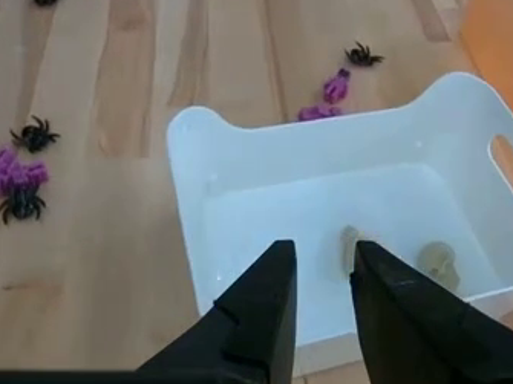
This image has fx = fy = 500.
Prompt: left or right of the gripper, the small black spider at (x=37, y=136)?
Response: Left

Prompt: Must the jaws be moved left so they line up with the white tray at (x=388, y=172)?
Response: Nope

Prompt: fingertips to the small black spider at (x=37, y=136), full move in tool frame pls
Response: Left: 18 centimeters, down: 3 centimeters and forward: 23 centimeters

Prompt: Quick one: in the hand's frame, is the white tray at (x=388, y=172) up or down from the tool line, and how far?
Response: Down: 6 centimeters

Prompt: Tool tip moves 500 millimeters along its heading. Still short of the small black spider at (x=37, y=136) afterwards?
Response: Nope

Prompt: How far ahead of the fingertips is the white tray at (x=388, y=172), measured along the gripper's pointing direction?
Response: Approximately 23 centimeters

